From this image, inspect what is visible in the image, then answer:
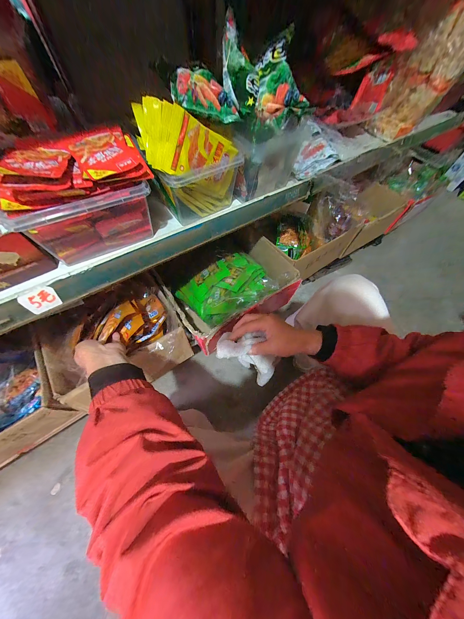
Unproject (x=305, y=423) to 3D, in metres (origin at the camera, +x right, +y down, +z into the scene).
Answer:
(0.118, 0.182, 0.318)

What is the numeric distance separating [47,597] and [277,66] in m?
1.19

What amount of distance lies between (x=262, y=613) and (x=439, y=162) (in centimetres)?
192.8

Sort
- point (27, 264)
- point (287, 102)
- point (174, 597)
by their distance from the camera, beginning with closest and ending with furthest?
point (174, 597)
point (27, 264)
point (287, 102)

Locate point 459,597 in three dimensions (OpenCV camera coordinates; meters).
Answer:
(0.076, 0.096, 0.067)

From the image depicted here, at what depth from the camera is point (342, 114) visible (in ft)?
1.72

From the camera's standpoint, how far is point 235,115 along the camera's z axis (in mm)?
318

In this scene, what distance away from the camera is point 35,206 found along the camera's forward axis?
25.1 cm

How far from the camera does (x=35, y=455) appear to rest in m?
0.60

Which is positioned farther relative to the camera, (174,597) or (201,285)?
(201,285)

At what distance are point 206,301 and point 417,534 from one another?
509mm

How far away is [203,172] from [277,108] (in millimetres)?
187

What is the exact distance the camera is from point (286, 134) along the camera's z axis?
349mm

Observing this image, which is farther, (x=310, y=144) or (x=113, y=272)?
(x=310, y=144)

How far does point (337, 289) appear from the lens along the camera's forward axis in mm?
423

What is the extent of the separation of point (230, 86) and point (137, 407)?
47.6 centimetres

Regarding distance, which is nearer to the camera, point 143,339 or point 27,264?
point 27,264

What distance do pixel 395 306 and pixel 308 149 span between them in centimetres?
85.9

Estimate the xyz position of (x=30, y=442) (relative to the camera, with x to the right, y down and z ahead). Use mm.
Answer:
(-429, 282, 425)

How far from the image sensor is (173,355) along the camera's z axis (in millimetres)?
505

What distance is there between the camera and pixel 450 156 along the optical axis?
117.7 centimetres

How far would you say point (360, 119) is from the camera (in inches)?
22.07

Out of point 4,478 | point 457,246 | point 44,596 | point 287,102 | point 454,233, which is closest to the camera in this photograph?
point 287,102
